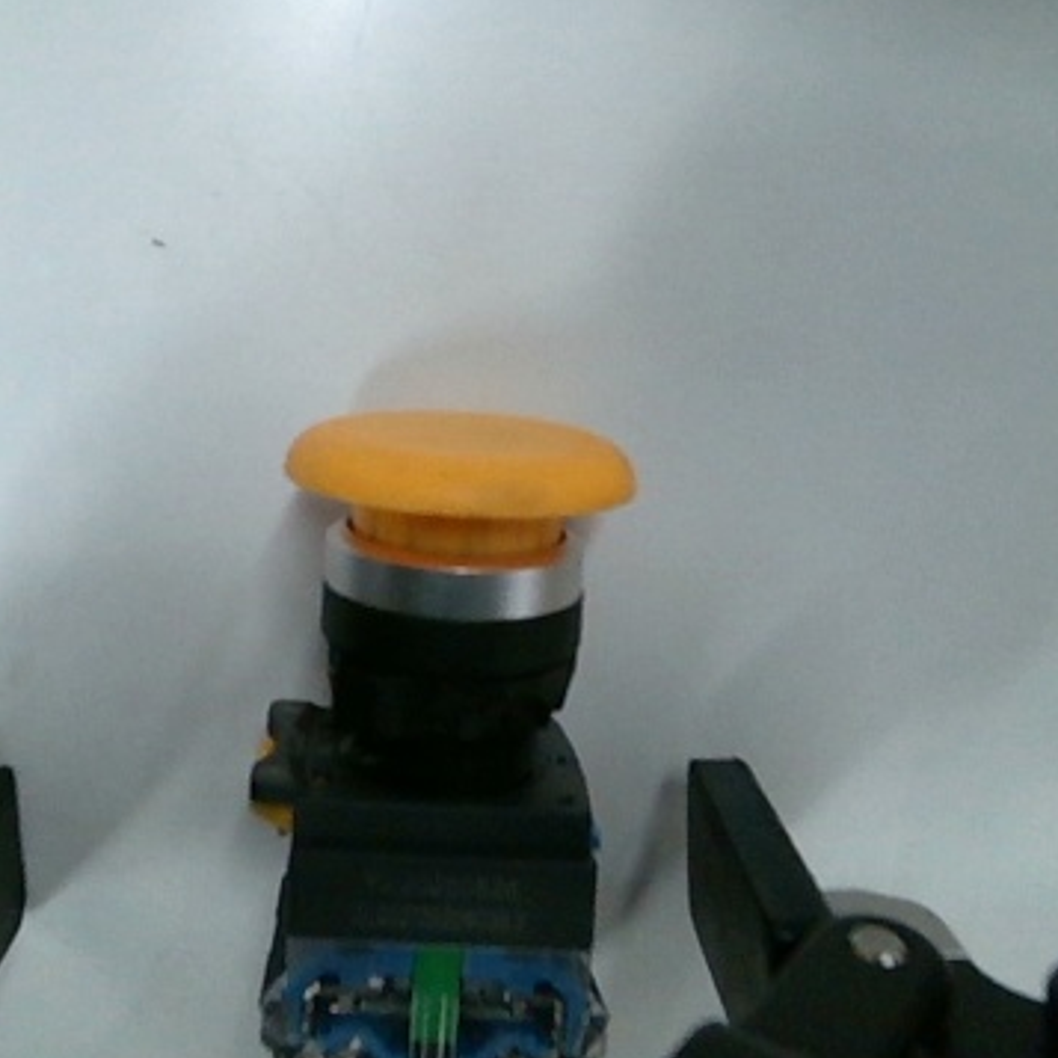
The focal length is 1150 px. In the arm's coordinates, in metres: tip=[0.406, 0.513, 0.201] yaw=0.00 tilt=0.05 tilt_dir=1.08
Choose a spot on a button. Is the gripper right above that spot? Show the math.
Button: at (448, 674)
Spot straight below the gripper: (355, 783)
Error right in the picture: about 0.013 m
Error up in the picture: about 0.026 m
Picture right, in the arm's axes = (cos(yaw), sin(yaw)) = (cos(0.00), sin(0.00)) = (1.000, 0.000)
Picture up, in the arm's axes = (-sin(yaw), cos(yaw)) = (0.000, 1.000)
Move = error right * picture right + error up * picture up = 0.013 * (1.000, 0.000) + 0.026 * (0.000, 1.000) = (0.013, 0.026) m
New position = tip + move = (0.406, 0.513) + (0.013, 0.026) = (0.419, 0.539) m
Distance to move = sqrt(0.013^2 + 0.026^2) = 0.029 m
Lined up (within 0.02 m)? 0.029 >= 0.02, so no
